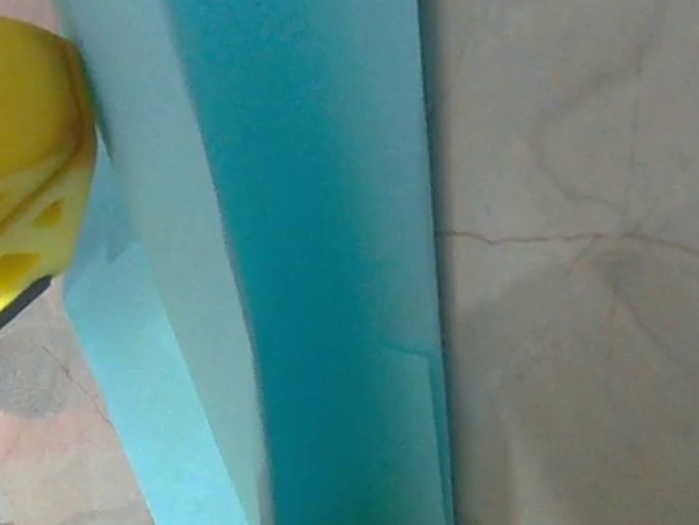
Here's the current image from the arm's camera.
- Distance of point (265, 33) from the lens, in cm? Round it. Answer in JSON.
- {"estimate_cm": 9}
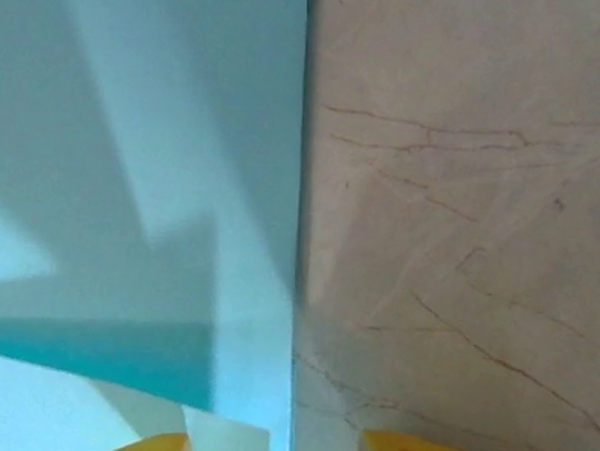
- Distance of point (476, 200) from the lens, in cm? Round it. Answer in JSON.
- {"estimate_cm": 8}
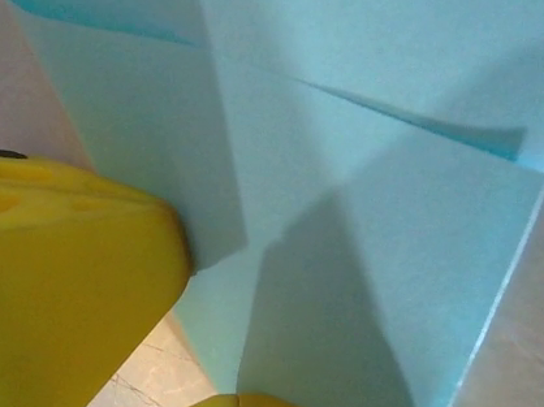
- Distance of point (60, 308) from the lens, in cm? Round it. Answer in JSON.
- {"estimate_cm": 6}
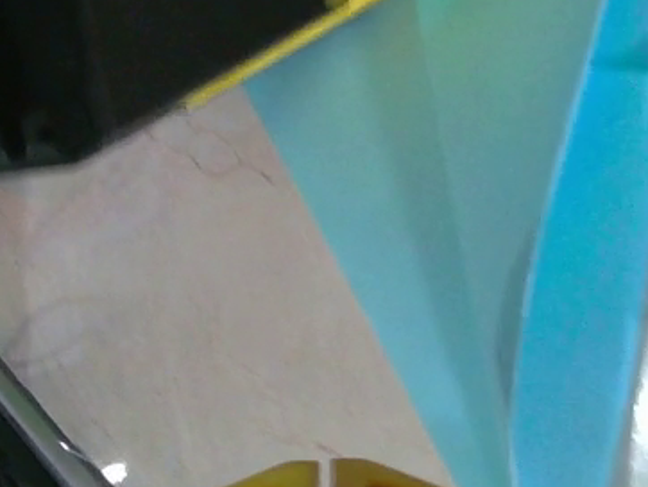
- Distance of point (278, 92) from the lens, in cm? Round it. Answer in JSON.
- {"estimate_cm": 16}
